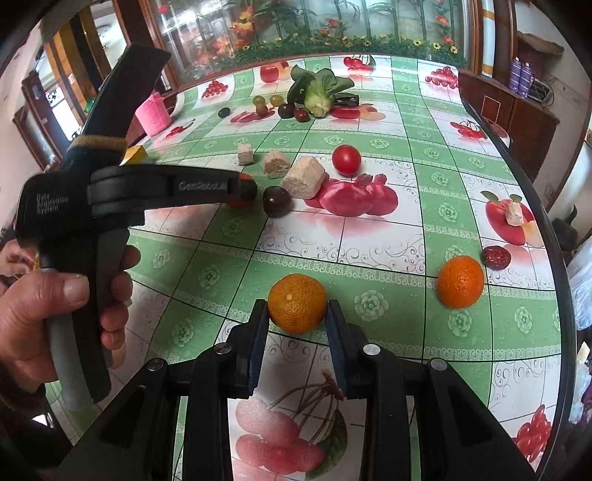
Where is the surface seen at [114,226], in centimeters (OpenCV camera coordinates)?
(-7.3, -0.8, 7.2)

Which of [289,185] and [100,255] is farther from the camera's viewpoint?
[289,185]

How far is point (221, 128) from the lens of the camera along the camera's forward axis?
1.147 feet

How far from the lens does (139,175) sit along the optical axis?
0.227 ft

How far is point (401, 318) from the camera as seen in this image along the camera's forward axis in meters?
0.130

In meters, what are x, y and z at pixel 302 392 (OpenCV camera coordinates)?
(0.005, 0.085, 0.114)

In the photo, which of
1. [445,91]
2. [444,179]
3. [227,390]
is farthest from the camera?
[445,91]

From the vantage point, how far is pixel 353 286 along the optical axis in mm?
149

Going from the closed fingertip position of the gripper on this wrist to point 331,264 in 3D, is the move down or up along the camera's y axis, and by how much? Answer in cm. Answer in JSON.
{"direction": "up", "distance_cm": 2.4}

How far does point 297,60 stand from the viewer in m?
0.387

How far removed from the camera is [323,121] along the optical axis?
0.974ft

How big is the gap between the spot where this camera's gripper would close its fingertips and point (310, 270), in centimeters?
4.0

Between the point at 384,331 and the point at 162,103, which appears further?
the point at 162,103

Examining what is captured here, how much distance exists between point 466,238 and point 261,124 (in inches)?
12.76

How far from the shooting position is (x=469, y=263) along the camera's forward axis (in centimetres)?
11.0

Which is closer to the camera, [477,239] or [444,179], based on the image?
[477,239]

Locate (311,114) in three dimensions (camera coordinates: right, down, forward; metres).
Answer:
(0.028, -0.213, 0.320)

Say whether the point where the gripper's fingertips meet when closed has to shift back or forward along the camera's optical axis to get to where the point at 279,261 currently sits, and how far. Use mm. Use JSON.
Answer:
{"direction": "forward", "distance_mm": 42}

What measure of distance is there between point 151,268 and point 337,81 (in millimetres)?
379

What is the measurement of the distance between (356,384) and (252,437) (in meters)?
0.092

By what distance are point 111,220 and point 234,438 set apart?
13.8 cm

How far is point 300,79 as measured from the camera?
0.289m

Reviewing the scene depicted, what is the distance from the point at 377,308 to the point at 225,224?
14.9 cm

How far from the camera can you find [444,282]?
11.9cm

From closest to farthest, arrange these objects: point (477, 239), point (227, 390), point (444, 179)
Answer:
1. point (227, 390)
2. point (477, 239)
3. point (444, 179)

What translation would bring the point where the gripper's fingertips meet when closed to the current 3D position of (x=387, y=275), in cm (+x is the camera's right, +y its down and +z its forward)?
(6.4, -1.6, 2.0)
